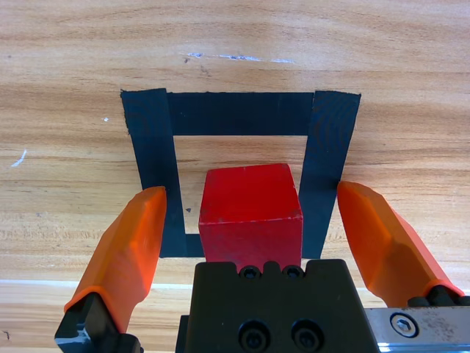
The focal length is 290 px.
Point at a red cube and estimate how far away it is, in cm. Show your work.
Position in the image: (250, 218)
Opposite edges: (199, 222), (302, 214)
Size in pixels = √((302 − 199)² + (222 − 214)²) = 103 px
Actual size ≈ 4.1 cm
Depth = focal length × actual size ÷ size in pixels = 290 × 4.1 ÷ 103 = 11.5 cm
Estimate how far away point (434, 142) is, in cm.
13.3
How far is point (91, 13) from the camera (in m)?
0.108
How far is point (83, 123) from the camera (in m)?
0.132
